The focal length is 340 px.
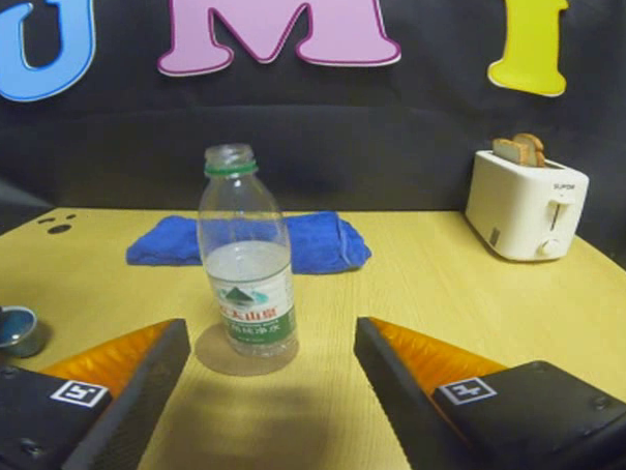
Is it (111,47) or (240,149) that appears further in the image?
(111,47)

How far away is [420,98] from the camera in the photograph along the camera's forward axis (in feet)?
1.557

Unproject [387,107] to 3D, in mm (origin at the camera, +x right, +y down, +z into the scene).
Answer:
(125, -228, 483)

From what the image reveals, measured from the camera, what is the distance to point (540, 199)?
1.193 feet

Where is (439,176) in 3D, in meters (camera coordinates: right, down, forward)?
(0.234, -0.115, 0.564)

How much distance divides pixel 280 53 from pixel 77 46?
35.6 centimetres

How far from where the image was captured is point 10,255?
41.5 centimetres

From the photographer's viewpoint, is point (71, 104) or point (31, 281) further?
point (71, 104)

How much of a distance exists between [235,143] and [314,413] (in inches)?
17.87

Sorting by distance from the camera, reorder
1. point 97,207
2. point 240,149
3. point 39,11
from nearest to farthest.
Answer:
point 240,149 < point 39,11 < point 97,207

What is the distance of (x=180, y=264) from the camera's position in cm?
43.5

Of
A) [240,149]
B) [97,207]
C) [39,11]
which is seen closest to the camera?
[240,149]

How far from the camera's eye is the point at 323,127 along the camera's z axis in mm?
501

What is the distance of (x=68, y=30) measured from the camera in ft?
1.093

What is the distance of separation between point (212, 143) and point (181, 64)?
0.159m

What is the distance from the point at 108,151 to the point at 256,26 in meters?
0.366

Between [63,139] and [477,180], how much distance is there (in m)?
0.777

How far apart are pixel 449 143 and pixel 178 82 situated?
1.542 ft

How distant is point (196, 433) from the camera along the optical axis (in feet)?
0.658

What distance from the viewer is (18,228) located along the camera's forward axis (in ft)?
1.693

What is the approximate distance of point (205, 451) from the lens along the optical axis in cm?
18.5

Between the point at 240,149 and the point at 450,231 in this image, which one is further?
the point at 450,231

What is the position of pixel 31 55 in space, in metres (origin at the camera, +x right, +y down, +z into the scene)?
(-0.503, -0.363, 0.340)
